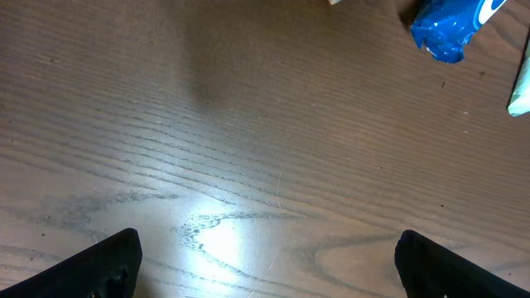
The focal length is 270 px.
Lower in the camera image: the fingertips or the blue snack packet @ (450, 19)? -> The fingertips are lower in the camera image.
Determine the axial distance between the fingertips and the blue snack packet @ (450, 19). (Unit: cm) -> 12.7 cm more.
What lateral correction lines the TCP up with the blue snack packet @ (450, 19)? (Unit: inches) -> My estimate is 4.8 in right.
